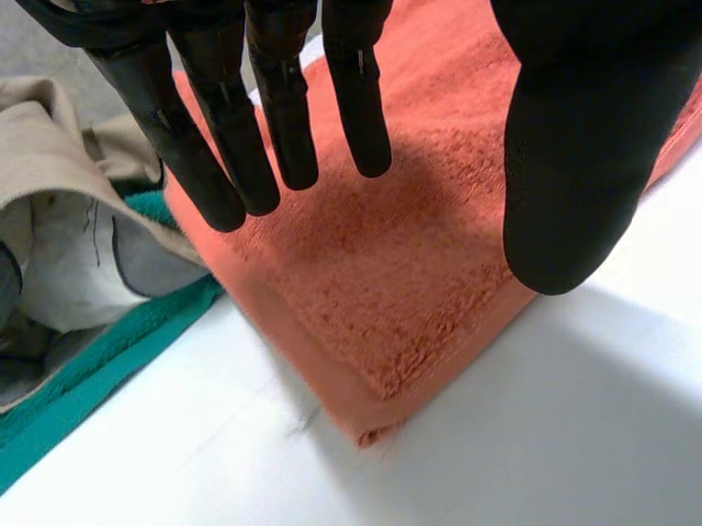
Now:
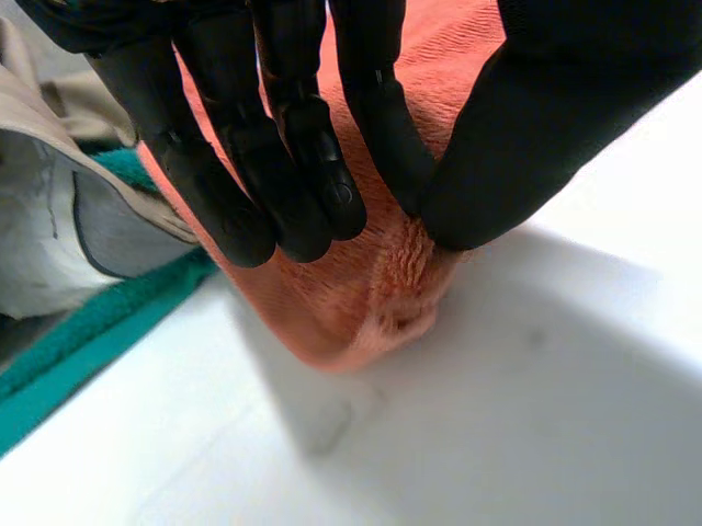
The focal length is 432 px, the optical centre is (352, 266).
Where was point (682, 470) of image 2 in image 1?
[534, 433]
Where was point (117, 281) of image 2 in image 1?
[147, 300]
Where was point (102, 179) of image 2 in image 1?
[136, 221]
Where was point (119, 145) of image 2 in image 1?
[147, 183]
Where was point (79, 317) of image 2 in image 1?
[116, 330]
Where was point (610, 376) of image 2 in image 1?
[501, 371]
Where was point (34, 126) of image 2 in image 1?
[87, 184]
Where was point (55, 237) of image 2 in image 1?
[98, 265]
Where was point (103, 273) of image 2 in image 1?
[136, 294]
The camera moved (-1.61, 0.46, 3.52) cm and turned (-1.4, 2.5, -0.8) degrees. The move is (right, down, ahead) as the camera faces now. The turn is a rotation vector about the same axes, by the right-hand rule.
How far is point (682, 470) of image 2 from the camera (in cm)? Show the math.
Same point in image 1: (534, 433)
Lens distortion: small
Without the rotation = (534, 433) rotated by (1.4, -2.5, 0.8) degrees = (508, 421)
Disparity in x = 508 - 682 = -174 px
Pixels from centre = 508 - 352 = 156 px
Depth = (focal length * move right - pixels from centre * move ahead) / disparity = (432 * (-1.61) - 156 * 3.52) / (-174) = (-695.52 - 549.12) / (-174) = -1244.64 / (-174) = 7.2 cm
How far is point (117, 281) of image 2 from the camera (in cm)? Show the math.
Same point in image 1: (147, 300)
Lens distortion: small
Without the rotation = (147, 300) rotated by (1.4, -2.5, 0.8) degrees = (123, 287)
Disparity in x = 123 - 117 = 6 px, too small to triangulate
Estimated depth ≈ 18.6 cm
